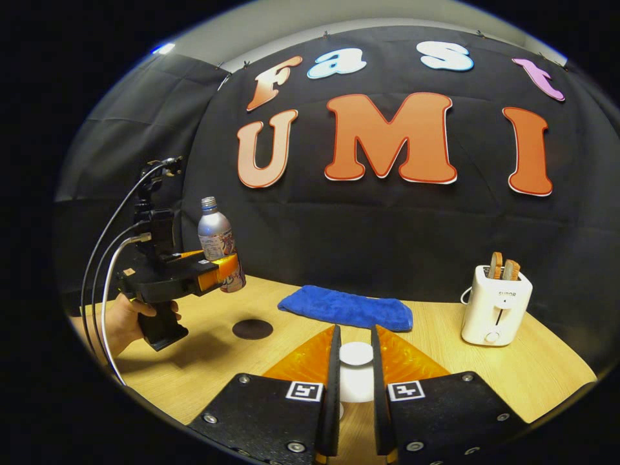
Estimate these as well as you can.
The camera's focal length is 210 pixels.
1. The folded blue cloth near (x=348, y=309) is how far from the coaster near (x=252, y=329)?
roughly 22.8 centimetres
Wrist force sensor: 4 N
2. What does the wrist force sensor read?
The wrist force sensor reads 4 N.
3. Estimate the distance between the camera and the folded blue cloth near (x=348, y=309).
roughly 44.8 centimetres
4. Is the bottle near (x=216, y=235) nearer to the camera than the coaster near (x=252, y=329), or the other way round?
the bottle
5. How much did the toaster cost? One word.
Unknown
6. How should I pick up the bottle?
Grip its body gently, keeping it upright.
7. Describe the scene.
A wooden table stands in front of black curtains with large, colourful letters on them. On it are a folded blue cloth, a dark round spot or mat, and a white toaster with bread in it. A hand on the left holds a black gripper with a bottle, while another gripper at the front has a white cylindrical object between its jaws.
